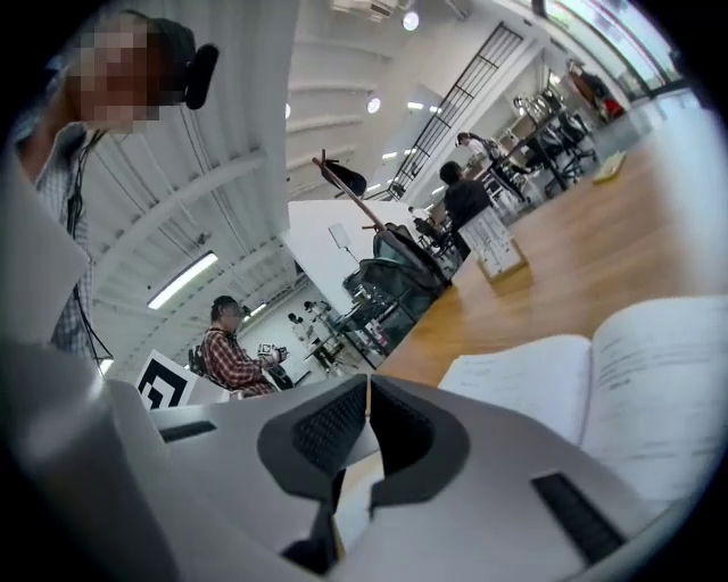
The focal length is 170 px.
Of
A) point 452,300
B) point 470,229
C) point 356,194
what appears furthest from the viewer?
point 356,194

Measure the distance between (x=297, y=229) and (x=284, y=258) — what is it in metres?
0.980

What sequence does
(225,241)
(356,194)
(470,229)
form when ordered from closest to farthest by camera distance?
(470,229)
(356,194)
(225,241)

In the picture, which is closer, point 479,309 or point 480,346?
point 480,346

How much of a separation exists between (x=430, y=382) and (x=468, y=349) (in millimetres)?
77

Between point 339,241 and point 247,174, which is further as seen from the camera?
point 339,241

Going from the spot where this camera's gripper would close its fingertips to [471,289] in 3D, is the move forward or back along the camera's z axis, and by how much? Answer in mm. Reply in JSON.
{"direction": "forward", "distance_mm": 297}

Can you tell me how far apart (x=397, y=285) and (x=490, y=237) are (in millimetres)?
521

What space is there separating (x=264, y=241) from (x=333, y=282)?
1.596 m

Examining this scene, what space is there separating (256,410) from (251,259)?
3.687 m

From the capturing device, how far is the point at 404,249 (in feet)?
2.348

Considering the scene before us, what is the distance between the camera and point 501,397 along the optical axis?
0.132m

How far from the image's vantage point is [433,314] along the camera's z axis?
1.511 feet

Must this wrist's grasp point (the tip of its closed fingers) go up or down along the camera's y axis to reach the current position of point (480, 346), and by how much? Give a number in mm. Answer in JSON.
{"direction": "down", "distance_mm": 26}

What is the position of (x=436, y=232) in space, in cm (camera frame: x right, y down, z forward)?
(152.9, -134.7, 358.8)

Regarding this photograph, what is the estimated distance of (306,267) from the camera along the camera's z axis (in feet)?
9.962

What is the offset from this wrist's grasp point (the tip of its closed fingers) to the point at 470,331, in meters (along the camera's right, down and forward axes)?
(0.185, 0.015, 0.164)

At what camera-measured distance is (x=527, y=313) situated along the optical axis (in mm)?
191

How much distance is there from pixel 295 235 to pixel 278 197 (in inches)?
42.82

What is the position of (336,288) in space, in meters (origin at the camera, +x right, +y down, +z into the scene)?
(-0.595, -0.080, 3.179)

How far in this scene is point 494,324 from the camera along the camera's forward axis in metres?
0.235

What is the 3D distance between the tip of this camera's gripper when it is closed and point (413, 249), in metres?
0.705

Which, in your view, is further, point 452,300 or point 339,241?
point 339,241

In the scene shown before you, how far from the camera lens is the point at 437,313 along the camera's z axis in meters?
0.451

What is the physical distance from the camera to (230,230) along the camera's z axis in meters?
2.085

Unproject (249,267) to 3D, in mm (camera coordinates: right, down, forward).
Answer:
(-2301, -483, 2946)

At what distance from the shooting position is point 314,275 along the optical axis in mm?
3068
